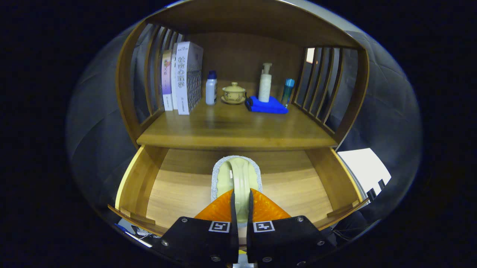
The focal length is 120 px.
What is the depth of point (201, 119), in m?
0.313
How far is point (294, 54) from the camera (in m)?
0.371
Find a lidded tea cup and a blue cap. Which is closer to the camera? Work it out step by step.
Lidded tea cup: pixel (234, 93), depth ≈ 37.8 cm
Blue cap: pixel (212, 75), depth ≈ 32.6 cm
Comparison: 32.6 < 37.8
Closer to the camera: blue cap
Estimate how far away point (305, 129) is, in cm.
32.6
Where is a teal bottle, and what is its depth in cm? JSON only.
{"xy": [287, 91], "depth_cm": 41.0}
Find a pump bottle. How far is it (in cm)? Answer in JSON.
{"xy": [265, 83], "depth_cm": 39.6}
